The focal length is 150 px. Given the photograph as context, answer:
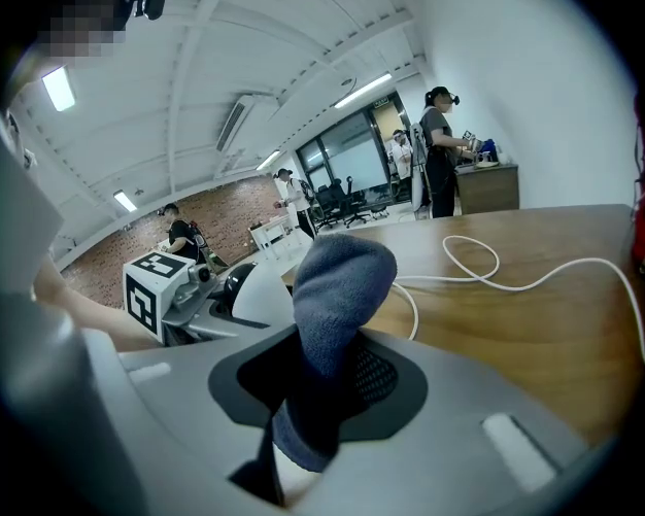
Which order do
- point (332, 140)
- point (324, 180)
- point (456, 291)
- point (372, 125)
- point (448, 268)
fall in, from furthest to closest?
point (324, 180) > point (332, 140) > point (372, 125) > point (448, 268) > point (456, 291)

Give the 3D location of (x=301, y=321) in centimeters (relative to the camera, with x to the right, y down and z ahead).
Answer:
(-1.3, 3.8, 8.9)

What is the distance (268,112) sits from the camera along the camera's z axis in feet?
6.787

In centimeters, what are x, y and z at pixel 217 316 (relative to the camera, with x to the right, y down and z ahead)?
(-10.0, 5.7, 13.0)

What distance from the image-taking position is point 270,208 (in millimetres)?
5368

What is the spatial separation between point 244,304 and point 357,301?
0.108 metres

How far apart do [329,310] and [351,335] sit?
0.066 ft

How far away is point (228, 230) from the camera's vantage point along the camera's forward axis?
14.247 ft

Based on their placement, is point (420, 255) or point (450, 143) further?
point (450, 143)

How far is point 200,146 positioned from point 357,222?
3.824 m

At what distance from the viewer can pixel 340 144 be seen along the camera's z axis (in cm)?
374.5

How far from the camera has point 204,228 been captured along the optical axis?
12.607 feet

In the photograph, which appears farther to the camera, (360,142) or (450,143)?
(360,142)

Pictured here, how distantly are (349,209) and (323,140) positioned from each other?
2.586 metres

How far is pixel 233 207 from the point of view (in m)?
4.443

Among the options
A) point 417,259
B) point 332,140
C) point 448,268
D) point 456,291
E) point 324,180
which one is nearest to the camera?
point 456,291

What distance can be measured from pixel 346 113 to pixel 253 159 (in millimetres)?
2969

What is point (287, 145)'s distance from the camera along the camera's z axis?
13.765 feet

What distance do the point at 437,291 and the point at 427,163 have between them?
4.310 ft

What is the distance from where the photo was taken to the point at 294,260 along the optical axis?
9.443 feet

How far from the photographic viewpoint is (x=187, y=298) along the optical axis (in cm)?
13.0

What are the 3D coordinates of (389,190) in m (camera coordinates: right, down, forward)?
(1.758, -1.757, 3.653)

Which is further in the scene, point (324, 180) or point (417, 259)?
point (324, 180)
